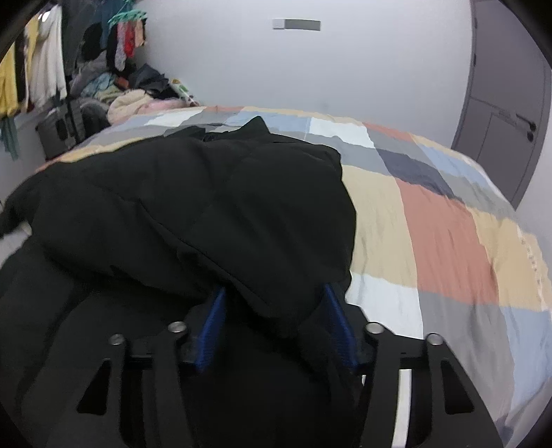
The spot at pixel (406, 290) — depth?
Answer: 18.7 cm
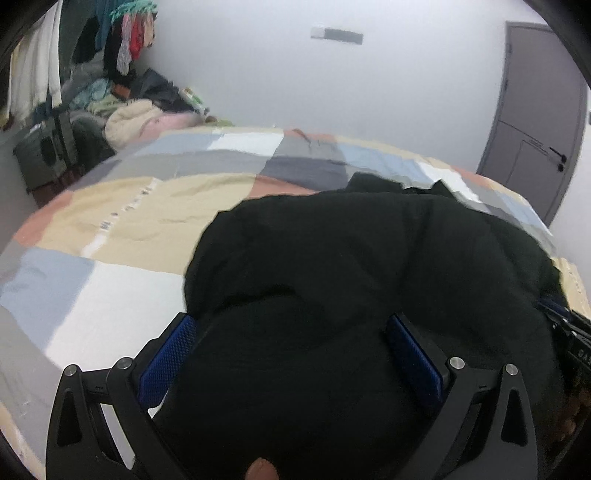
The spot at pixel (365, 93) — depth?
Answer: 122.9 cm
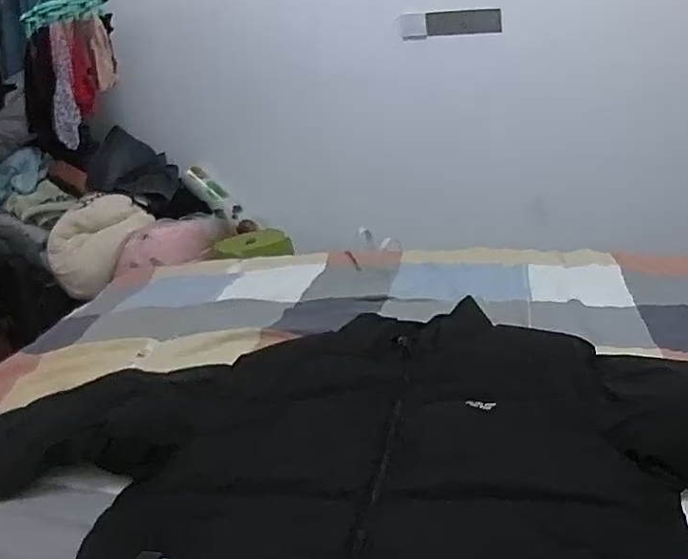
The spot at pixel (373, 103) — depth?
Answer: 204.5 cm
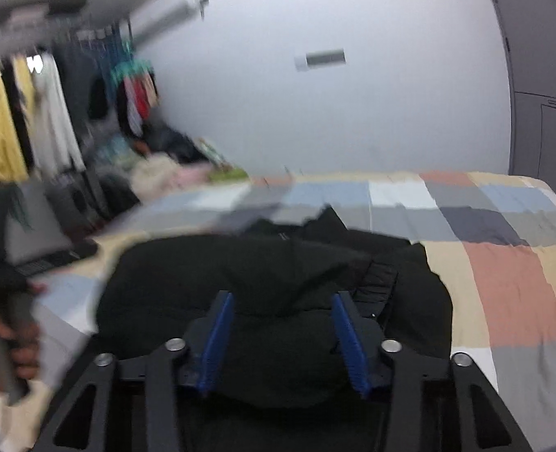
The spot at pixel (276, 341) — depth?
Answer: 20.1 cm
